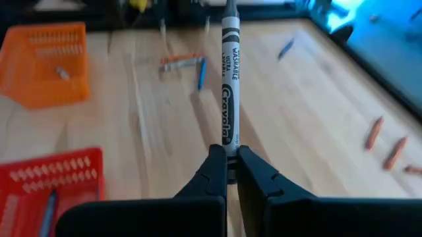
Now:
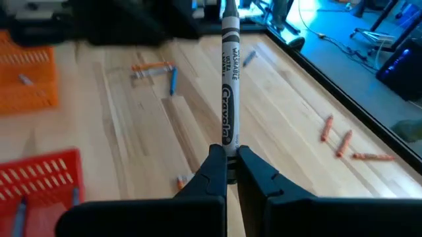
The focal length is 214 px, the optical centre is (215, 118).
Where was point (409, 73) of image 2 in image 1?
out of view
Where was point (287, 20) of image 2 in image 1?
[333, 2]
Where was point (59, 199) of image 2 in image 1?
[85, 193]
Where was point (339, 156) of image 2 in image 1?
[388, 168]
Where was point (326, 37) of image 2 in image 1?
[381, 19]
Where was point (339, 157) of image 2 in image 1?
[387, 170]
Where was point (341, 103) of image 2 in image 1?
[394, 104]
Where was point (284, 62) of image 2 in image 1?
[327, 53]
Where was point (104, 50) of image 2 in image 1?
[135, 41]
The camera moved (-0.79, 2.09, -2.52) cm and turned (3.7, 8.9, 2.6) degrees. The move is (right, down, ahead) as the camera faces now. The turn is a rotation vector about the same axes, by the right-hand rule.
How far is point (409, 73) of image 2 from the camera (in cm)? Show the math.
In image 1: out of view, so can't triangulate
Depth by eye: about 232.1 cm
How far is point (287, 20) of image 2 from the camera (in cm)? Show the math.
In image 1: (333, 2)
Lens distortion: small
Without the rotation = (333, 2) rotated by (-3.7, -8.9, -2.6) degrees = (285, 22)
Disparity in x = 285 - 287 = -2 px, too small to triangulate
Depth by eye: about 324.6 cm
